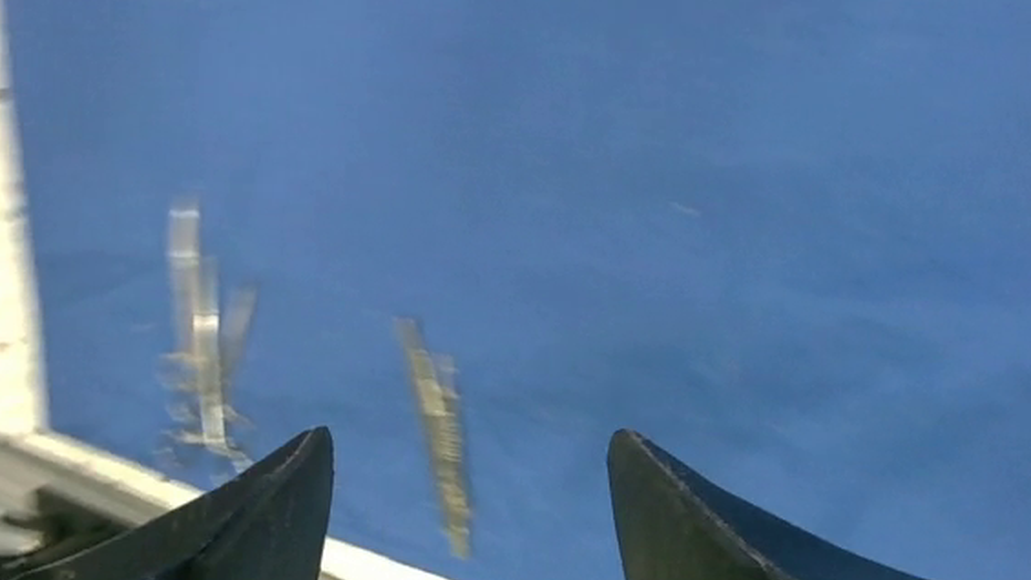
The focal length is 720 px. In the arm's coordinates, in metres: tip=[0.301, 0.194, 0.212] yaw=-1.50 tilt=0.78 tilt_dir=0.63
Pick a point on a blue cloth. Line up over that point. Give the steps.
Blue cloth: pixel (694, 170)
Spot straight below the gripper: (678, 304)
Gap right in the image ≈ 0.003 m
Gap up in the image ≈ 0.057 m
Image right, in the arm's axes = (cos(yaw), sin(yaw)) = (cos(-1.50), sin(-1.50)) = (0.071, -0.997)
Image up, in the arm's axes = (-sin(yaw), cos(yaw)) = (0.997, 0.071)
Move = gap right × image right + gap up × image up = 0.003 × (0.071, -0.997) + 0.057 × (0.997, 0.071) = (0.057, 0.001) m
Goal = tip + move = (0.301, 0.194) + (0.057, 0.001) = (0.358, 0.195) m
Length of the move = √(0.057² + 0.001²) = 0.057 m
Lined up to begin with (within 0.02 m)? 0.057 ≥ 0.02, so no
